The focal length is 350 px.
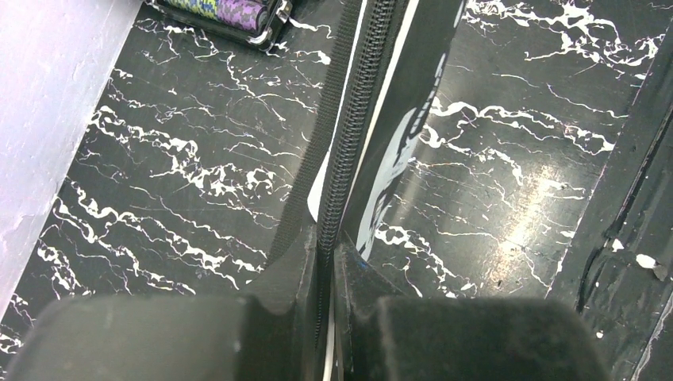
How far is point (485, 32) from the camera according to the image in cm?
41.9

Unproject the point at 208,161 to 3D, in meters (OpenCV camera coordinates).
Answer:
(-0.176, -0.047, 0.499)

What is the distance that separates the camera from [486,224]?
1.303 ft

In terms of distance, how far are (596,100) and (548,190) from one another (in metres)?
0.114

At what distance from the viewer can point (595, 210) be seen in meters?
0.373

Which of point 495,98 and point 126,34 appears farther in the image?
point 126,34

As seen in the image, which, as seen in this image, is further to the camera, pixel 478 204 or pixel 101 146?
pixel 101 146

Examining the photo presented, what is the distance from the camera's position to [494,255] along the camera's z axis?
0.392m

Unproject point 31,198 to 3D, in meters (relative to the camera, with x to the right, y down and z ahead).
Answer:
(-0.472, 0.006, 0.537)

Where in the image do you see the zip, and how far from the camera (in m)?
(349, 143), 0.110 m

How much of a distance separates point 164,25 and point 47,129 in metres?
0.241

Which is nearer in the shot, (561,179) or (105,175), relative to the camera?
(561,179)

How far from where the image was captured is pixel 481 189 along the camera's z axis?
40.3 centimetres

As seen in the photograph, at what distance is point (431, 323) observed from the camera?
1.28 inches

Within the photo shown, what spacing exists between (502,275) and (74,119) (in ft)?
2.168

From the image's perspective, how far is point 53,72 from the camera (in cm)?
49.7

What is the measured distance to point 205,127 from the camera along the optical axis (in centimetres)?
50.6

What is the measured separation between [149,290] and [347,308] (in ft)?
1.704
